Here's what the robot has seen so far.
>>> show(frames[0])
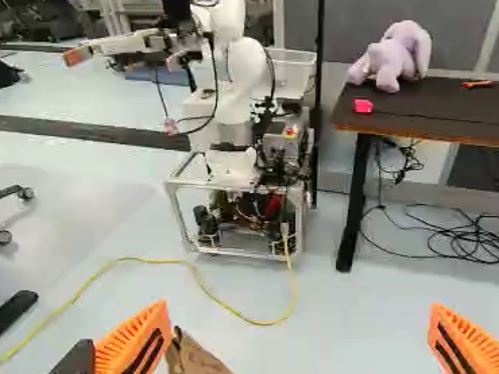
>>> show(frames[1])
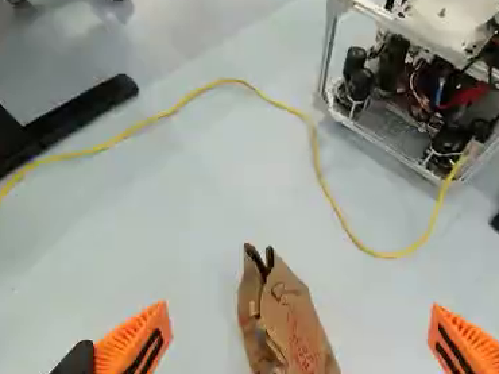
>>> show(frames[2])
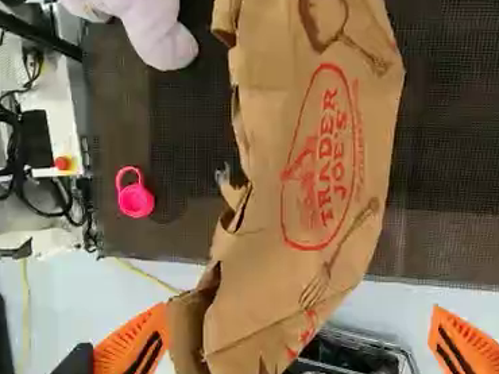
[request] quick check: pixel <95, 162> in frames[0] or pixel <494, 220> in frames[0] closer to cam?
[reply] Pixel <494, 220> in frames[0].
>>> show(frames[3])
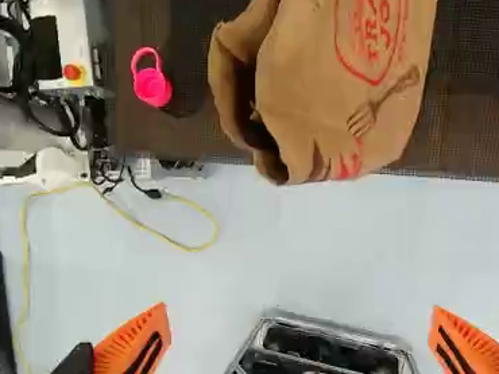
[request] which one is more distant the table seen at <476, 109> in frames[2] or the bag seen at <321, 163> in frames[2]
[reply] The table.
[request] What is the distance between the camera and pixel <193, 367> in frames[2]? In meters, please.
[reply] Approximately 0.22 meters.
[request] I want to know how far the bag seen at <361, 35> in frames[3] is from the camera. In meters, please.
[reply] Approximately 0.33 meters.
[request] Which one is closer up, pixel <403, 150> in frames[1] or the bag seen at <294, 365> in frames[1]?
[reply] The bag seen at <294, 365> in frames[1].
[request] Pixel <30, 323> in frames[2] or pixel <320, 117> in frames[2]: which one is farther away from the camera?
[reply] Pixel <30, 323> in frames[2].
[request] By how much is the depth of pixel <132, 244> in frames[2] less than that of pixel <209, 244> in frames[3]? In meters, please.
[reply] 0.66 meters.
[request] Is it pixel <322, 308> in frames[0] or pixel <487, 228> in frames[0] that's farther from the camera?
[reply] Pixel <487, 228> in frames[0].
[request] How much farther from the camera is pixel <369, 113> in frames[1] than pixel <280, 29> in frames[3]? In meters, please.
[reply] 0.84 meters.
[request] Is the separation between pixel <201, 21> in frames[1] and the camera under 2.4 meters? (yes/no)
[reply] Yes.
